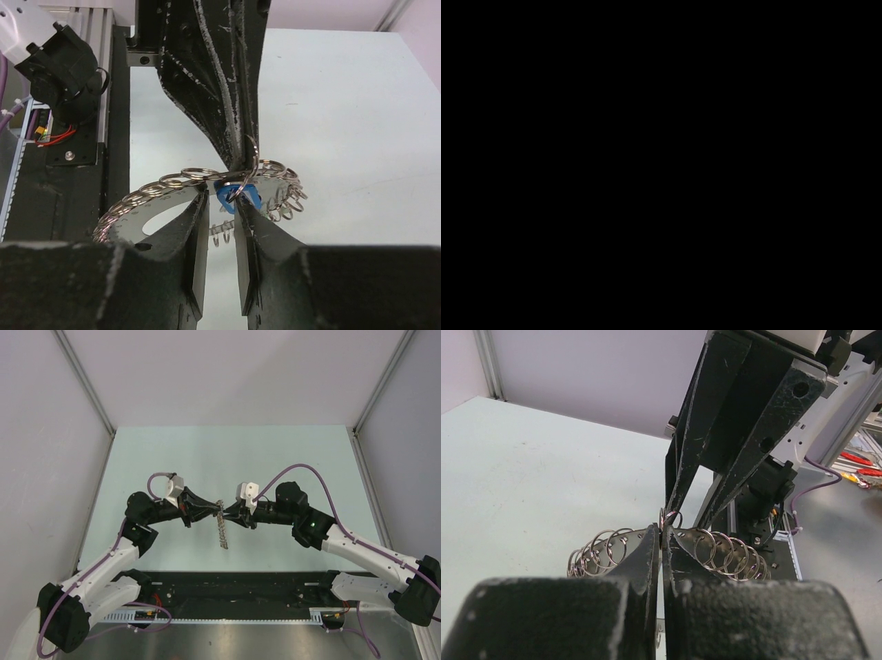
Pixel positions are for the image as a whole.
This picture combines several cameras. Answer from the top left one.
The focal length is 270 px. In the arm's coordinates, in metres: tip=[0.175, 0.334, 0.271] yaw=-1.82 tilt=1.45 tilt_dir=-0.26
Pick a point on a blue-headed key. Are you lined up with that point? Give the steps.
Blue-headed key: pixel (232, 195)
Spot straight below the gripper: (221, 196)
Gap right in the picture ≈ 0.004 m
Gap up in the picture ≈ -0.003 m
Picture right, in the arm's axes = (cos(yaw), sin(yaw)) = (cos(-1.82), sin(-1.82)) = (-0.247, -0.969)
Picture up, in the arm's axes = (-sin(yaw), cos(yaw)) = (0.969, -0.247)
Move = gap right × picture right + gap up × picture up = 0.004 × (-0.247, -0.969) + (-0.003) × (0.969, -0.247) = (-0.004, -0.003) m
Target = tip + move = (0.175, 0.334) + (-0.004, -0.003) = (0.171, 0.331) m
Length of the move = √((-0.004)² + (-0.003)²) = 0.005 m
Lined up (within 0.02 m)? 0.005 < 0.02, so yes
